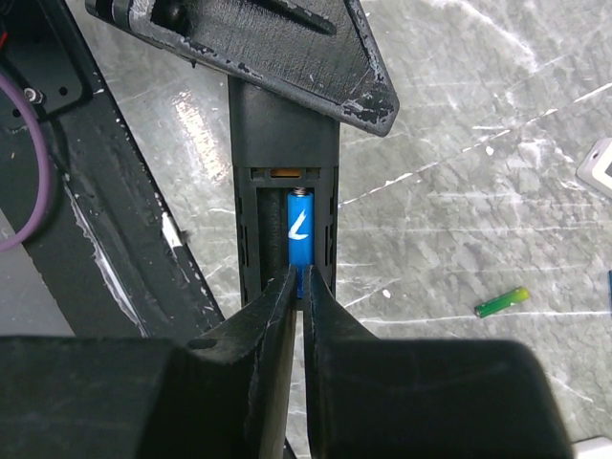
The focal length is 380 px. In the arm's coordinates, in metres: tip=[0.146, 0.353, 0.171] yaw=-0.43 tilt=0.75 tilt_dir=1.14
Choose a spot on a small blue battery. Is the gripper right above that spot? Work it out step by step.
Small blue battery: pixel (300, 201)
Where the gripper would land: (308, 226)
Error right in the image ≈ 0.001 m
Error up in the image ≈ 0.029 m
Image right, in the arm's axes = (cos(yaw), sin(yaw)) = (cos(-0.43), sin(-0.43)) = (0.909, -0.417)
Image up, in the arm's axes = (-sin(yaw), cos(yaw)) = (0.417, 0.909)
Move = error right × image right + error up × image up = 0.001 × (0.909, -0.417) + 0.029 × (0.417, 0.909) = (0.013, 0.026) m
New position = tip + move = (0.146, 0.353) + (0.013, 0.026) = (0.159, 0.379) m
Distance to move = √(0.013² + 0.026²) = 0.029 m
Lined up (within 0.02 m)? 0.029 ≥ 0.02, so no
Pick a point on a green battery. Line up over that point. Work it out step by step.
Green battery: pixel (517, 295)
Where the gripper would land: (308, 226)
Error right in the image ≈ 0.175 m
Error up in the image ≈ -0.057 m
Image right, in the arm's axes = (cos(yaw), sin(yaw)) = (cos(-0.43), sin(-0.43)) = (0.909, -0.417)
Image up, in the arm's axes = (-sin(yaw), cos(yaw)) = (0.417, 0.909)
Move = error right × image right + error up × image up = 0.175 × (0.909, -0.417) + (-0.057) × (0.417, 0.909) = (0.135, -0.125) m
New position = tip + move = (0.146, 0.353) + (0.135, -0.125) = (0.281, 0.228) m
Distance to move = √(0.135² + (-0.125)²) = 0.184 m
Lined up to begin with (within 0.02 m)? 0.184 ≥ 0.02, so no
